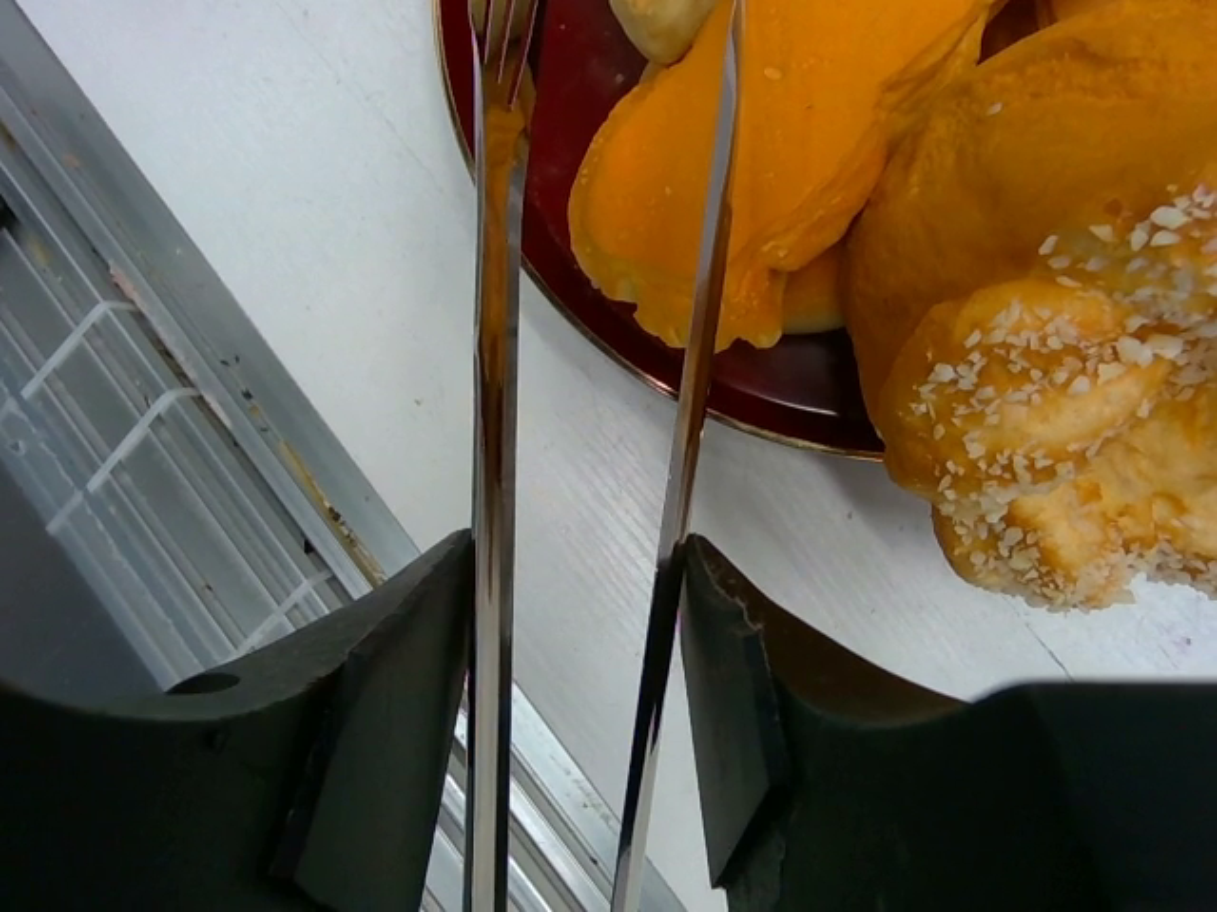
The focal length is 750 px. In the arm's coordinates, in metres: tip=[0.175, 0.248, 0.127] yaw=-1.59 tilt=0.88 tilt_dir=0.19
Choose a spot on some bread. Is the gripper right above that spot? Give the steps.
Bread: at (1033, 251)
Spot straight below the gripper: (669, 504)
Offset right in the image ≈ 0.081 m
Offset up in the image ≈ 0.055 m
Image right, in the arm's axes = (cos(yaw), sin(yaw)) = (cos(-1.59), sin(-1.59)) = (-0.019, -1.000)
Image up, in the arm's axes = (-sin(yaw), cos(yaw)) = (1.000, -0.019)
Move = offset right × image right + offset up × image up = 0.081 × (-0.019, -1.000) + 0.055 × (1.000, -0.019) = (0.053, -0.082) m
New position = tip + move = (0.175, 0.248) + (0.053, -0.082) = (0.228, 0.166) m
Distance to move = √(0.053² + (-0.082)²) = 0.098 m
Lined up (within 0.02 m)? 0.098 ≥ 0.02, so no
